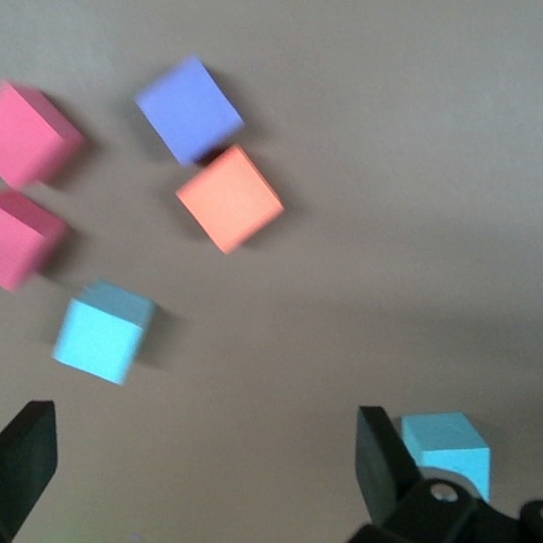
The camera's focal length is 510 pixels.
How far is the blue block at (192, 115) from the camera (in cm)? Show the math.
Actual span ≈ 6.6 cm
Edges: (163, 75), (214, 146)
Span in pixels = sqrt((214 - 163)^2 + (146 - 75)^2) = 87 px
Depth = focal length * actual span / span in pixels = 510 * 6.6 / 87 = 38.7 cm
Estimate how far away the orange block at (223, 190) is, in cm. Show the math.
Actual span ≈ 6.5 cm
Edges: (206, 168), (255, 231)
Span in pixels = sqrt((255 - 206)^2 + (231 - 168)^2) = 80 px
Depth = focal length * actual span / span in pixels = 510 * 6.5 / 80 = 41.4 cm
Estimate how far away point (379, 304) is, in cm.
49.1
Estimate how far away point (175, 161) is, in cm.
46.7
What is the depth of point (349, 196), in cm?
47.0
